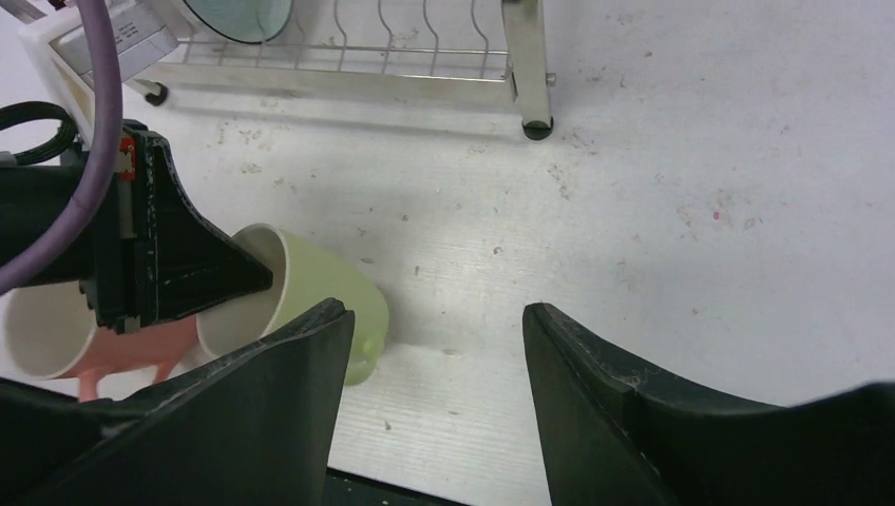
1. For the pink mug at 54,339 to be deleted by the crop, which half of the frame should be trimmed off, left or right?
Left
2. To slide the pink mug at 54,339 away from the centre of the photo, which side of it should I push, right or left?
Right
